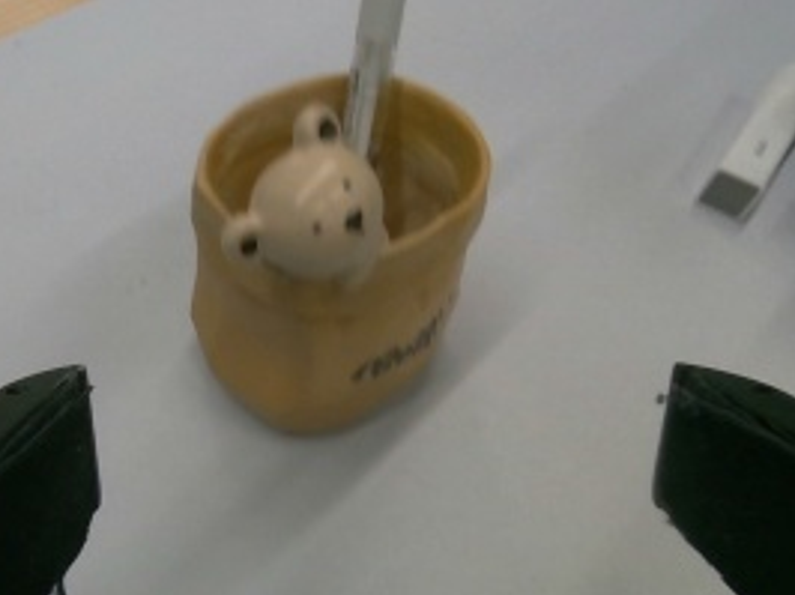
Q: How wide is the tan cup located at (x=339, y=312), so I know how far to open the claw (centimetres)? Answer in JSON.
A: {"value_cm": 9.6}
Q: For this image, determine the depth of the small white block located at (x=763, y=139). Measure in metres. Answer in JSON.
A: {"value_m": 0.266}
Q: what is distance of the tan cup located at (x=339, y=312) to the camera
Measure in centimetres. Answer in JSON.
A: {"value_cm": 15.7}
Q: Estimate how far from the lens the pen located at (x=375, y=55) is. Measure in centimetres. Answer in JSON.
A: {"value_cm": 17.5}
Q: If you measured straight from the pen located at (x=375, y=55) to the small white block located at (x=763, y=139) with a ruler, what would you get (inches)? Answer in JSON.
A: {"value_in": 7.6}
